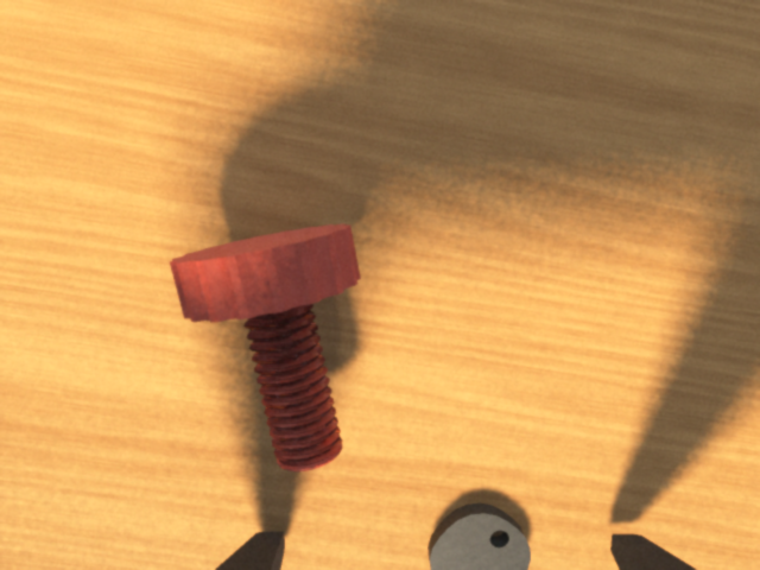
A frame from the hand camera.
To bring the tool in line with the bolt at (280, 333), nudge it left.
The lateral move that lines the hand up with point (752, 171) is 0.06 m right.
